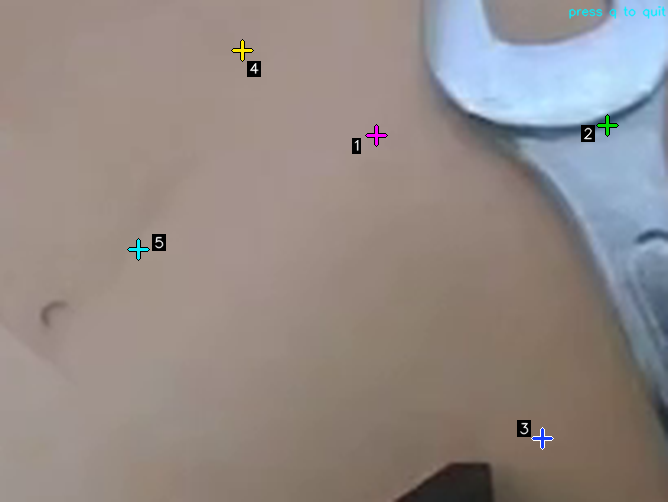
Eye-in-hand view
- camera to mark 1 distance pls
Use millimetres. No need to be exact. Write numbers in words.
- One hundred ten millimetres
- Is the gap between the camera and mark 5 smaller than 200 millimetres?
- Yep
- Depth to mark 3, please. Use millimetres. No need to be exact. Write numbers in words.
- One hundred four millimetres
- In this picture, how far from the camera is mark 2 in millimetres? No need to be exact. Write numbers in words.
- One hundred three millimetres
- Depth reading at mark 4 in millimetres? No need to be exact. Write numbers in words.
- One hundred fourteen millimetres
